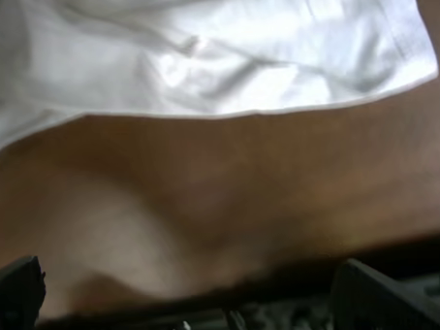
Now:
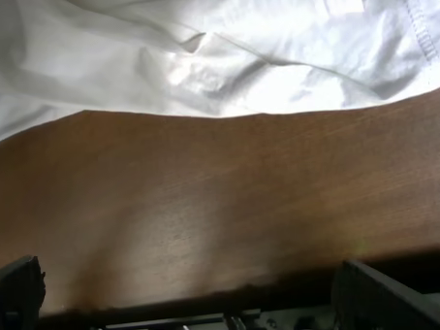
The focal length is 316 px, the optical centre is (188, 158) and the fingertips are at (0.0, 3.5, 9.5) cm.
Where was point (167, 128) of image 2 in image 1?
[165, 132]
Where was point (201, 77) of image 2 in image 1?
[196, 79]
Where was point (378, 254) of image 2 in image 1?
[369, 244]
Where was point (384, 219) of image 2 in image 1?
[372, 211]
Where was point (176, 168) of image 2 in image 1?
[174, 168]
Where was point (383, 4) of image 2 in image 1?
[360, 8]
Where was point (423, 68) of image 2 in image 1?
[399, 67]
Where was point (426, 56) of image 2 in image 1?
[402, 55]
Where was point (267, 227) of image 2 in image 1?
[262, 223]
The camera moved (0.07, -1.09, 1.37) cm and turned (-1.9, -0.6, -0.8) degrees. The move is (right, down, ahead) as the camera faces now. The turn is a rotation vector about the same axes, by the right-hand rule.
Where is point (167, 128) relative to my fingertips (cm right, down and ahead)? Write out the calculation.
In image 1: (165, 132)
Lens distortion: small
Corrected for the turn = (165, 132) rotated by (1.9, 0.6, 0.8) degrees = (169, 121)
Disparity in y = 121 − 128 = -7 px, too small to triangulate
Depth ≈ 29.5 cm
Right of the camera = (x − centre x) × depth / focal length = (167 − 188) × 29.5 / 316 = -2.0 cm
Down from the camera = (y − centre y) × depth / focal length = (128 − 158) × 29.5 / 316 = -2.8 cm
From the fingertips = (right, down, depth) − fingertips = (-2.0, -2.8, 29.5) − (0.0, 3.5, 9.5) = (-2.0, -6.3, 20.0) cm
Between the fingers? no
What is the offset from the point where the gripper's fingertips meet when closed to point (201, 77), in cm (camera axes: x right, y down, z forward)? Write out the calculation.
In image 1: (196, 79)
Lens distortion: small
Corrected for the turn = (196, 79) rotated by (1.9, 0.6, 0.8) degrees = (201, 68)
Disparity in y = 68 − 77 = -9 px, too small to triangulate
Depth ≈ 25.9 cm
Right of the camera = (x − centre x) × depth / focal length = (201 − 188) × 25.9 / 316 = 1.1 cm
Down from the camera = (y − centre y) × depth / focal length = (77 − 158) × 25.9 / 316 = -6.6 cm
From the fingertips = (right, down, depth) − fingertips = (1.1, -6.6, 25.9) − (0.0, 3.5, 9.5) = (1.1, -10.1, 16.4) cm
Between the fingers? no
